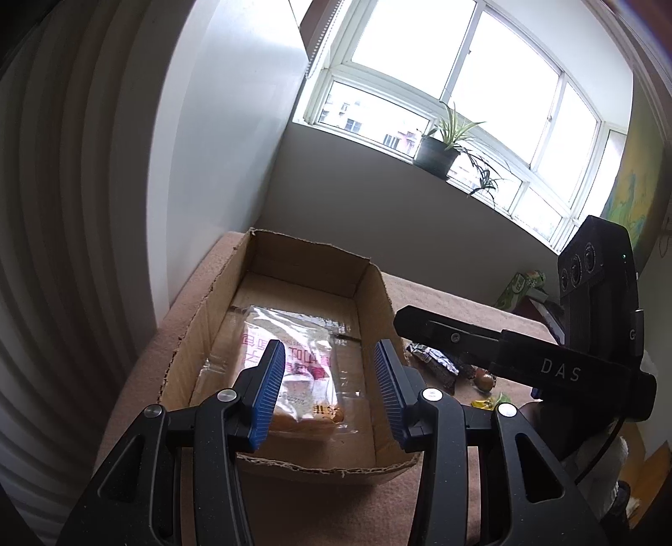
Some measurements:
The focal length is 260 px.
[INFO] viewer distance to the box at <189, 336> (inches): 6
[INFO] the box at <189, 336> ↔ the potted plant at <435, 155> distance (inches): 34
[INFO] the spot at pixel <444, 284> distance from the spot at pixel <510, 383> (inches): 28
